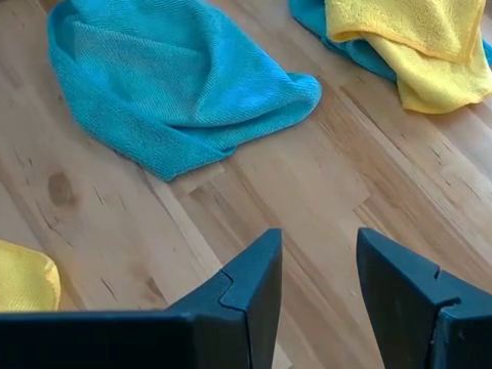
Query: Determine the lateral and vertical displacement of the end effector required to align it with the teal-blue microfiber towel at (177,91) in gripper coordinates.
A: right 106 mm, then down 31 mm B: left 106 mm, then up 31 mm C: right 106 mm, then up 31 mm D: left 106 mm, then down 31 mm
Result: B
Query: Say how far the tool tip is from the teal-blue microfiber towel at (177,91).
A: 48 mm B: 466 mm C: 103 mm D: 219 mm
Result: D
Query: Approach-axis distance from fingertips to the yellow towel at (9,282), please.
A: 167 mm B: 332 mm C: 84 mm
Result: C
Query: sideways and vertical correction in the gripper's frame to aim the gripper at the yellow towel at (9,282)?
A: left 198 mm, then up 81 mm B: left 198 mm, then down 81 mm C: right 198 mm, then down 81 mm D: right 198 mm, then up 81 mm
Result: B
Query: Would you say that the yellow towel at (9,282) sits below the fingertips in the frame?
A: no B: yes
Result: B
